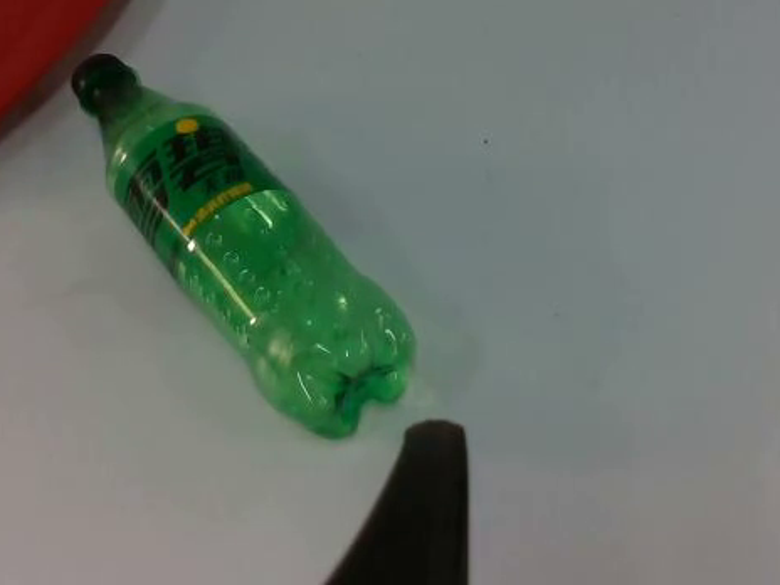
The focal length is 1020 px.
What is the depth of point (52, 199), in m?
0.519
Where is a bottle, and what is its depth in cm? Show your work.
Location: (325, 342)
Edge pixels: (180, 285), (284, 189)
Apparent size = sqrt((284 - 180)**2 + (285 - 189)**2) = 142 px
Real size ~ 6.1 cm
Depth = focal length * real size / apparent size = 1020 * 6.1 / 142 = 43.8 cm
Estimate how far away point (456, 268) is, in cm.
48.0
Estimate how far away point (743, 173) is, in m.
0.509
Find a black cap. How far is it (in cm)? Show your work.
Location: (100, 73)
Edge pixels: (76, 95), (123, 63)
Apparent size = sqrt((123 - 76)**2 + (95 - 63)**2) = 57 px
Real size ~ 2.9 cm
Depth = focal length * real size / apparent size = 1020 * 2.9 / 57 = 51.9 cm
